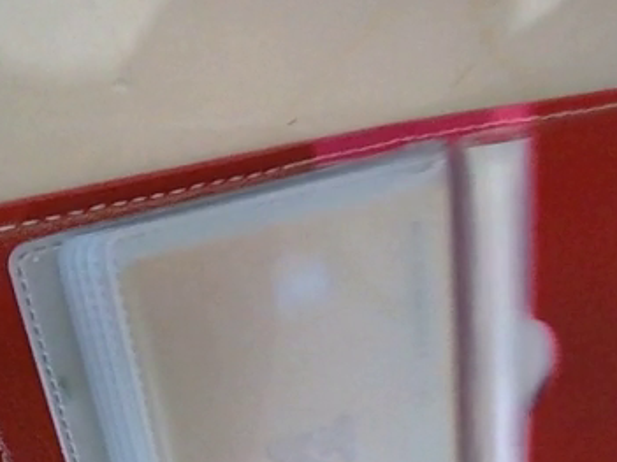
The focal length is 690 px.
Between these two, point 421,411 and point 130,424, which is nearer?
point 130,424

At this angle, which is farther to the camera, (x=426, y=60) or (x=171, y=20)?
(x=426, y=60)

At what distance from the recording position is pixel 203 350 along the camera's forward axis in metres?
0.098

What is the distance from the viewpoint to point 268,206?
9.8 cm

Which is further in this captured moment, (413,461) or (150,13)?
(413,461)

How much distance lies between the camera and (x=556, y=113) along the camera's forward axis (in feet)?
0.416

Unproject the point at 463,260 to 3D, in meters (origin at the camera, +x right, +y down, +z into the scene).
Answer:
(0.027, 0.005, 0.122)

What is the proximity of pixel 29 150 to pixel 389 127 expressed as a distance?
56 mm

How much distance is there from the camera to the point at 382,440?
0.116 m

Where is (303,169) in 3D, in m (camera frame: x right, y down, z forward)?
(-0.001, -0.009, 0.108)

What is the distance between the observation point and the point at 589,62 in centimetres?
13.5

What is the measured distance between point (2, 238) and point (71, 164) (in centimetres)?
1.4

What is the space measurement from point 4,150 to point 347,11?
5.4 centimetres

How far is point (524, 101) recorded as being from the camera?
13.0cm

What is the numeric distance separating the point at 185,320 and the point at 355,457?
4.1 centimetres

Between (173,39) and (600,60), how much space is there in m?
0.084

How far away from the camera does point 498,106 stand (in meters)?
0.125

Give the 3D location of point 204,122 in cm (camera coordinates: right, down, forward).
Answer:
(-1.5, -1.6, 10.3)

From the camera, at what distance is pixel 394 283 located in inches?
4.33

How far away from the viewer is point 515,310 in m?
0.133

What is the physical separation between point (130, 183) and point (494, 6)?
6.9 centimetres
